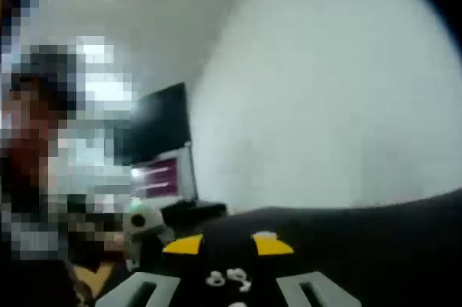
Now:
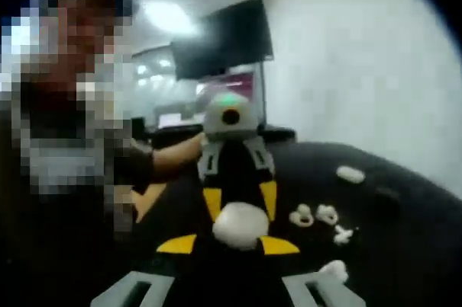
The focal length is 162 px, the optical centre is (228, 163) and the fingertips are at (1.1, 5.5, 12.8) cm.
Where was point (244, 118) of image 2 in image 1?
[150, 220]
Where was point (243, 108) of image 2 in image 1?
[148, 212]
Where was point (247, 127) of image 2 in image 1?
[154, 226]
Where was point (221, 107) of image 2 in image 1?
[131, 211]
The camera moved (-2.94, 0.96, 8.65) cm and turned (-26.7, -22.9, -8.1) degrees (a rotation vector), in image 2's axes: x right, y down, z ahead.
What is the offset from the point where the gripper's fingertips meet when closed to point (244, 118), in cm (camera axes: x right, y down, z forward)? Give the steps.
Match in image 1: (150, 220)
Lens distortion: too large to triangulate
Depth by eye ≈ 21.3 cm
Right of the camera ≈ 2.3 cm
Down from the camera ≈ -6.1 cm
From the fingertips = (right, down, depth) - fingertips = (2.3, -6.1, 21.3) - (1.1, 5.5, 12.8) = (1.2, -11.6, 8.5) cm
Between the fingers? no
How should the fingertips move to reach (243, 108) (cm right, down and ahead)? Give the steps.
Match in image 1: (148, 212)
Lens distortion: too large to triangulate
Depth by eye ≈ 20.3 cm
Right of the camera ≈ 2.0 cm
Down from the camera ≈ -7.2 cm
From the fingertips = (right, down, depth) - fingertips = (2.0, -7.2, 20.3) - (1.1, 5.5, 12.8) = (0.9, -12.7, 7.5) cm
Between the fingers? no
